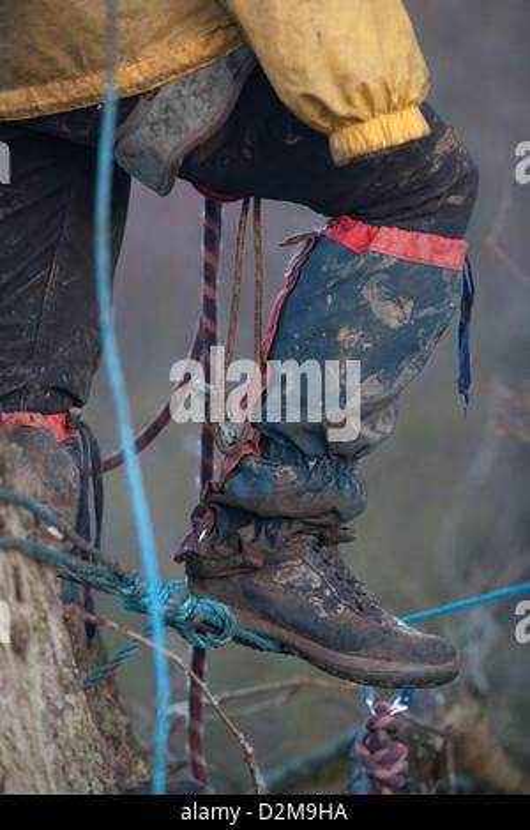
what is distance of the muddy hiking boot to the camera
1.78m
The boot sole — depth?
1.77m
From this vantage point, how far off is the jacket cuff?
1.63m
what is distance of the point at x=188, y=67 to the camera
1.66m
What distance separates the point at x=71, y=191 from the jacket cuff at x=377, y=135?
0.38m
Camera distance of the point at x=6, y=196?
1.78m
Check: the point at x=53, y=92 nearer than 3m to camera?
yes
What is the distance between the boot sole at x=341, y=659 and the muddy hiking boot at x=320, y=613, measured point to point?
0.05m
